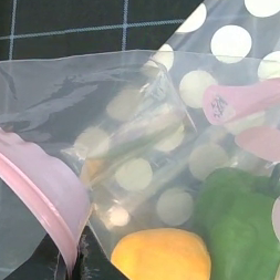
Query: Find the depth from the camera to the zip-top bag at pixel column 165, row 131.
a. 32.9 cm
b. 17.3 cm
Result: a
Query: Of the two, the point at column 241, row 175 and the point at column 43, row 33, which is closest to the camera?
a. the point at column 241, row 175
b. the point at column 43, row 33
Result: a
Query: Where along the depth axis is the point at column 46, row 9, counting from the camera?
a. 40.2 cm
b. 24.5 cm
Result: a
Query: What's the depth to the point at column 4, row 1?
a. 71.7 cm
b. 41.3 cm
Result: b
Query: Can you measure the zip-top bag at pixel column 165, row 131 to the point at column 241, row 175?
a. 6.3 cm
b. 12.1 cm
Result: a
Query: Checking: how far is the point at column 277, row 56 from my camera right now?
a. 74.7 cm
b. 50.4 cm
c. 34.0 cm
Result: c
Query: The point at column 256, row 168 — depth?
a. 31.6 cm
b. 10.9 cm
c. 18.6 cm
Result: a
